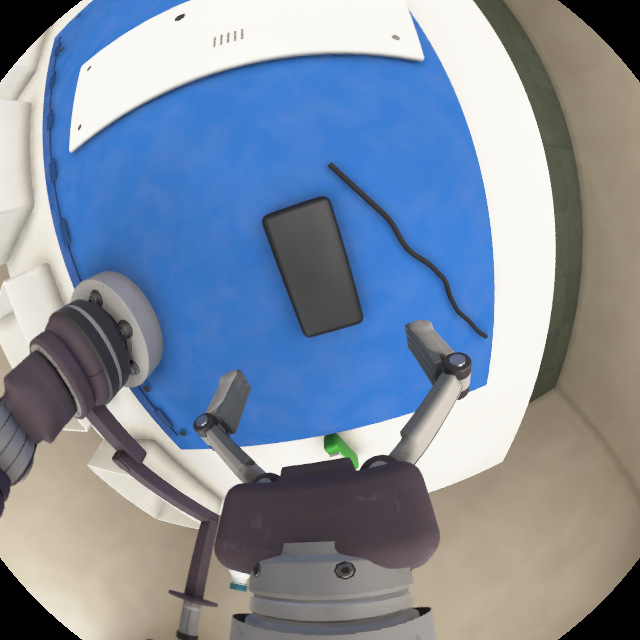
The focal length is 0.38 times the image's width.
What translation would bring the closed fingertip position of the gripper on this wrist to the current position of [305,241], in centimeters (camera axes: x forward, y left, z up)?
(9.0, 1.5, 9.5)

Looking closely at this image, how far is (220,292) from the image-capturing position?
254 mm

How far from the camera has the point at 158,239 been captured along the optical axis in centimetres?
22.4

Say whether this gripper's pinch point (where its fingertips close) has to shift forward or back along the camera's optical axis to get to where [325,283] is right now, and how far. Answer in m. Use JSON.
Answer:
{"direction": "forward", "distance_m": 0.108}

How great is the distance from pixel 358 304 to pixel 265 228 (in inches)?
4.77

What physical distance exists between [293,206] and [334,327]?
13.1 centimetres

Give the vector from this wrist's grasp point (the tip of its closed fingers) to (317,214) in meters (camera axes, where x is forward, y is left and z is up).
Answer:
(0.079, 0.004, 0.118)

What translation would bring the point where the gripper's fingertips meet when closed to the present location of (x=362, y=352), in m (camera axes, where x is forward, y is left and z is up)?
(0.161, -0.050, -0.019)

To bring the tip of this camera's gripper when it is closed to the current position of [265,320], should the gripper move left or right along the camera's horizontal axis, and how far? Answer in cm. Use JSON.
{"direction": "left", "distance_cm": 6.4}

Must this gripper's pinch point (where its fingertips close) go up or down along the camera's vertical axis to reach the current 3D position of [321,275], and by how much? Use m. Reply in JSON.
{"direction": "up", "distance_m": 0.064}

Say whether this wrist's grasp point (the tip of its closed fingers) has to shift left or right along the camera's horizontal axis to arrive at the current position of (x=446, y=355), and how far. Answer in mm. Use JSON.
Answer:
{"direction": "right", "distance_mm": 50}

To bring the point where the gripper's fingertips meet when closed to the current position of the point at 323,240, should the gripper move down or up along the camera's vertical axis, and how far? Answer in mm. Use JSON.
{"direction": "up", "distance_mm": 96}

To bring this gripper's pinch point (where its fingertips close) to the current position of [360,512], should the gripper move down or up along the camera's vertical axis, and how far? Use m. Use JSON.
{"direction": "down", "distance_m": 0.020}

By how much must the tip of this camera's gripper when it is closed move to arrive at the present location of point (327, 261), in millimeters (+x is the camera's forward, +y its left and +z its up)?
(98, -6, 77)

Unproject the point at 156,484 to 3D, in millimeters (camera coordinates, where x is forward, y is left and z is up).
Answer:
(239, 243, -245)

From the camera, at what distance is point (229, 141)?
18.5 centimetres

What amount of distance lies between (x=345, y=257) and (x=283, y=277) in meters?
0.06

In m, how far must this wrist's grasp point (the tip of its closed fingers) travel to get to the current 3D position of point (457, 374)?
0.07

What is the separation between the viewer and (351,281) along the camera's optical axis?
237 mm

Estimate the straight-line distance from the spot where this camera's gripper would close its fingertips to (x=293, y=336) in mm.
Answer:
154
